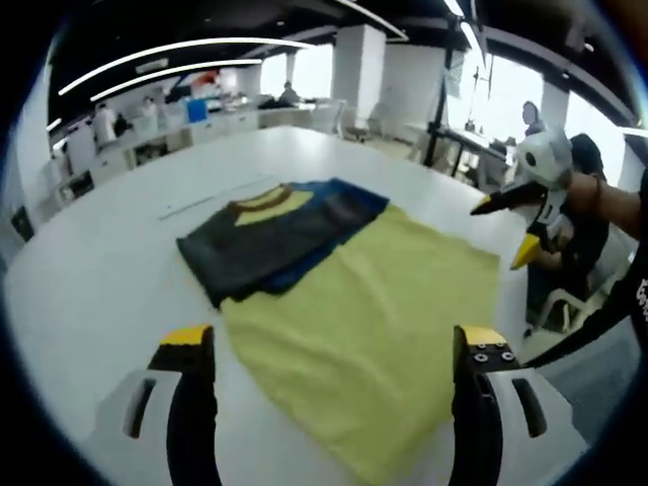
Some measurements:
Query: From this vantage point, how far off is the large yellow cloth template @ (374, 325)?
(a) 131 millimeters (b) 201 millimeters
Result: (b) 201 millimeters
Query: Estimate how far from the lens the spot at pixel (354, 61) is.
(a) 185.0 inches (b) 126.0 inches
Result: (b) 126.0 inches
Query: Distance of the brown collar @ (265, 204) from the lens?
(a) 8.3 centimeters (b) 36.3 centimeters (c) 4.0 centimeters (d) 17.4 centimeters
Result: (b) 36.3 centimeters
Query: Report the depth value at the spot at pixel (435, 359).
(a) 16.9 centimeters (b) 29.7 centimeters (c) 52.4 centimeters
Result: (a) 16.9 centimeters
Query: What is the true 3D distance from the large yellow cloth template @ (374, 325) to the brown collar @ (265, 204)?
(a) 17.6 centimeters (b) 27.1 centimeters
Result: (b) 27.1 centimeters
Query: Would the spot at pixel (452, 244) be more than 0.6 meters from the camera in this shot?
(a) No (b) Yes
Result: (a) No
